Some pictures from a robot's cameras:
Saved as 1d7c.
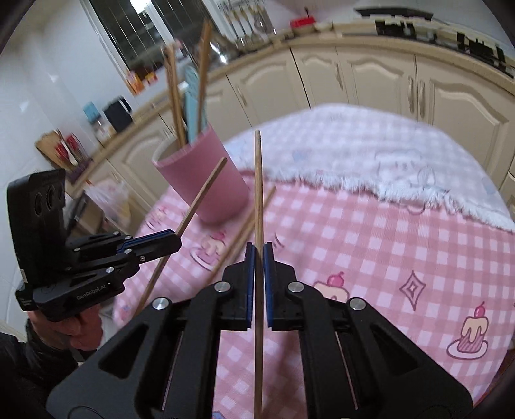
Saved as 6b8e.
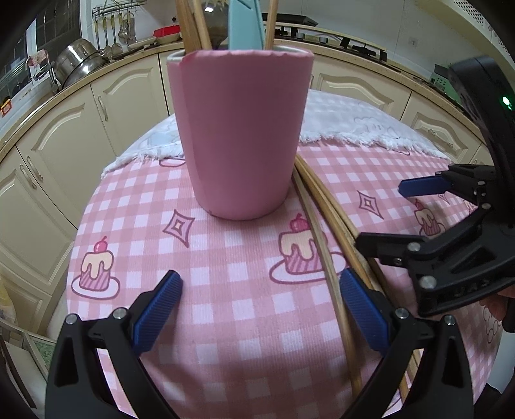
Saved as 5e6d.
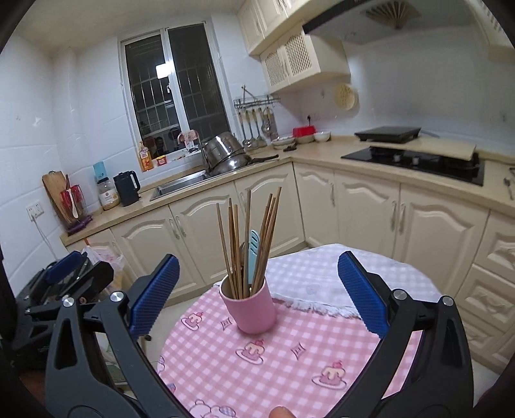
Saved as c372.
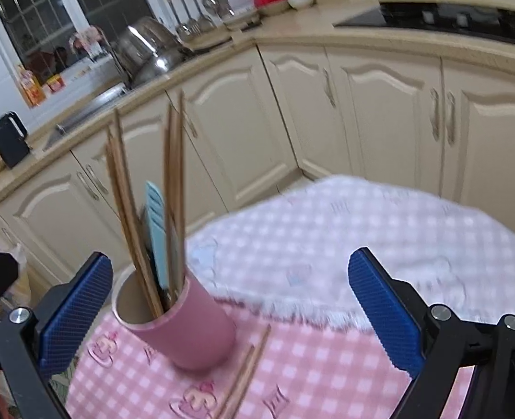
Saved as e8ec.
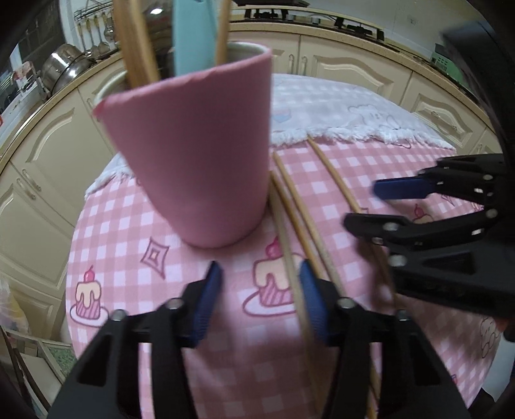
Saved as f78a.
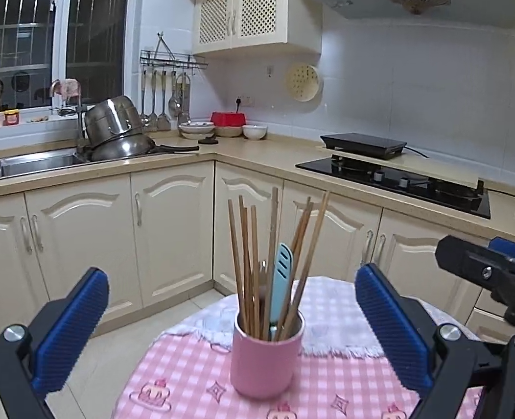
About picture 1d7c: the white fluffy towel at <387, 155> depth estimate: 21.0 cm
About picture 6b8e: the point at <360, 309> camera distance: 8.1 cm
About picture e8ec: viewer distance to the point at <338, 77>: 53.8 cm
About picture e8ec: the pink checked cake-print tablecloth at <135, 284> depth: 11.5 cm
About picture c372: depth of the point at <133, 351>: 31.2 cm
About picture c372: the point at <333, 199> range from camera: 39.1 cm
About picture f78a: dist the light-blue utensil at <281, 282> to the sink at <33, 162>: 126.5 cm
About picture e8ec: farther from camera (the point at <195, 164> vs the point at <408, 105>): the point at <408, 105>
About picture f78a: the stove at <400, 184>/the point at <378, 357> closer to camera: the point at <378, 357>
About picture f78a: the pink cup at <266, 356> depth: 29.6 cm
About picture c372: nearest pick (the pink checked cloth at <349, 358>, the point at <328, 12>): the pink checked cloth at <349, 358>
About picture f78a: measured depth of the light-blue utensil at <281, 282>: 35.5 cm
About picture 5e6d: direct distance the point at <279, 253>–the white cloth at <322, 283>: 114.7 cm
